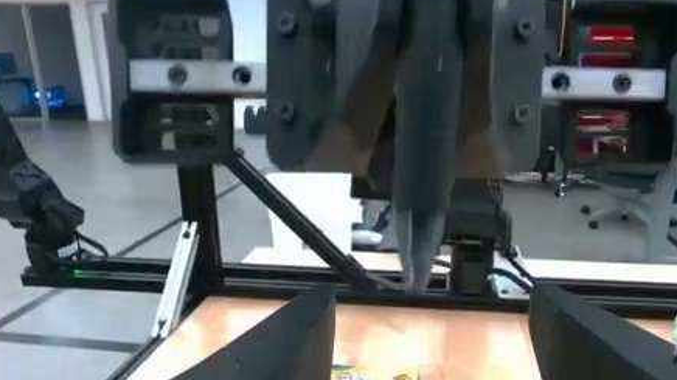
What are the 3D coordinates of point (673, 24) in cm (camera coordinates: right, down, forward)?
(11.1, -5.5, 15.8)

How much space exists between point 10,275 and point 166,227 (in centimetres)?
84.1

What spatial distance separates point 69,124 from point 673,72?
19.063ft

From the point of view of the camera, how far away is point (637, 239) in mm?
2918

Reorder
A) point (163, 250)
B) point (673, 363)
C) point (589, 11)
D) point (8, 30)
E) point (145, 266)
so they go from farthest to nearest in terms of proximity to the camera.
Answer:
point (8, 30) → point (163, 250) → point (145, 266) → point (589, 11) → point (673, 363)

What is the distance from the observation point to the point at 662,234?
2691 mm

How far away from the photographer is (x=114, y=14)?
0.552 feet

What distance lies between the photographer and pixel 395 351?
545 millimetres

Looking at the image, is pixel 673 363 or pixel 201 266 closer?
pixel 673 363

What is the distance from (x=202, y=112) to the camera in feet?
0.590

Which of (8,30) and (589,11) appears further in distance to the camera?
(8,30)

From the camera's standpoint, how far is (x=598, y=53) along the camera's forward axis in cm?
16.9

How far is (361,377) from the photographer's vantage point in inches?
18.01

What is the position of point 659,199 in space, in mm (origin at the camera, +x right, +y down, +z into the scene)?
(1872, 52, 2759)

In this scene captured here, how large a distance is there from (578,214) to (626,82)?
363.2 cm

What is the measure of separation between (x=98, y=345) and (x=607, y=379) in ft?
7.869

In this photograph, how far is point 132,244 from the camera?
3060 millimetres

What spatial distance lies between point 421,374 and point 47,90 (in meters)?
5.349

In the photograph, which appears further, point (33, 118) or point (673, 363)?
point (33, 118)

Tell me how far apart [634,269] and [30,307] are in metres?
2.605

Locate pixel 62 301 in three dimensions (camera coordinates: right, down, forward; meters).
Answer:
(-1.339, 0.551, 2.541)

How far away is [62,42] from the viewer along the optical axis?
484.5cm

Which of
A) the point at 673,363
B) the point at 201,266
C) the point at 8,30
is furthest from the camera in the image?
the point at 8,30
